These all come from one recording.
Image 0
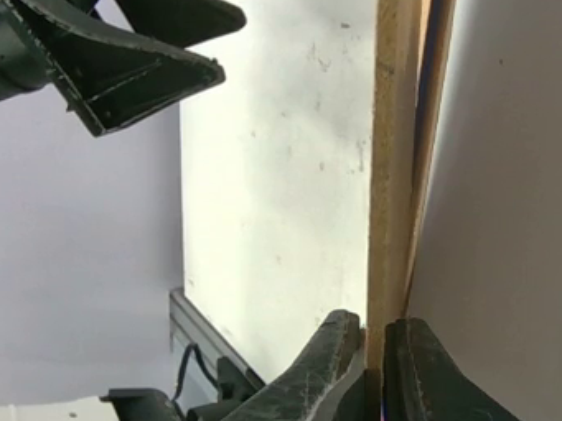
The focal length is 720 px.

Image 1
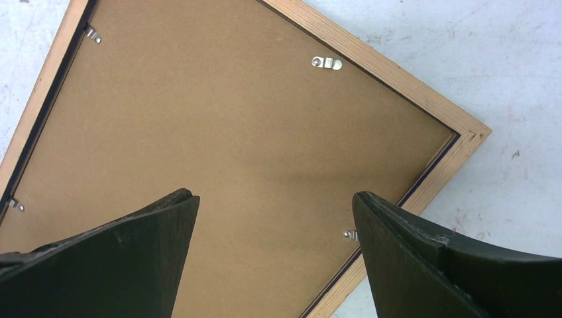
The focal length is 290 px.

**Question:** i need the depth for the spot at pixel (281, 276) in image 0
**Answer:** Close to 65.6 centimetres.

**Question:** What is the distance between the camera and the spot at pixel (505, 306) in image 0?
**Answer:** 37.5 centimetres.

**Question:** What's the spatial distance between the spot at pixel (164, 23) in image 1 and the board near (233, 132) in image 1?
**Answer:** Estimated: 10.8 centimetres.

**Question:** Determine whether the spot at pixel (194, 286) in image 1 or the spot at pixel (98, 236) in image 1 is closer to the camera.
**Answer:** Should be the spot at pixel (98, 236) in image 1.

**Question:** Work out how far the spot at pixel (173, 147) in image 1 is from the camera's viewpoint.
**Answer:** I'd estimate 25.8 centimetres.

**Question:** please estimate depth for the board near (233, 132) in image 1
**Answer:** It's roughly 24.5 centimetres from the lens.

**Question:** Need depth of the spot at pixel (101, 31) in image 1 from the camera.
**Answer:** 25.2 centimetres.

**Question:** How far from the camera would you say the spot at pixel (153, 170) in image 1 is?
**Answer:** Roughly 26.9 centimetres from the viewpoint.

